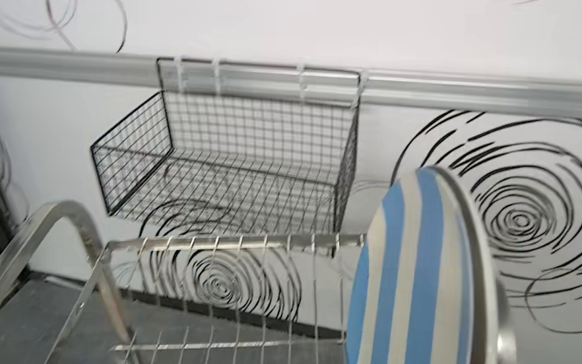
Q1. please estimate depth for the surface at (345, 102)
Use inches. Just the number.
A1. 20.7

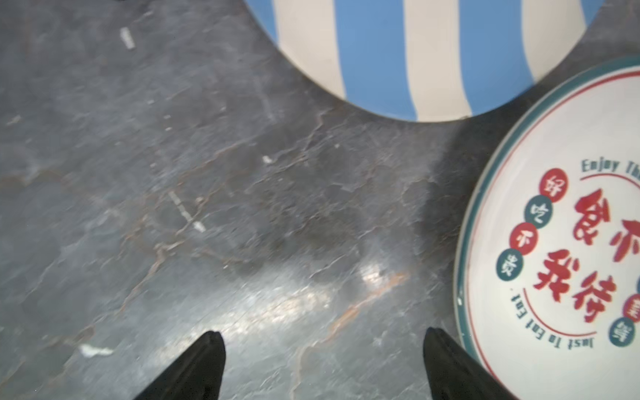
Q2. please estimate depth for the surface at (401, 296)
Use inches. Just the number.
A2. 5.7

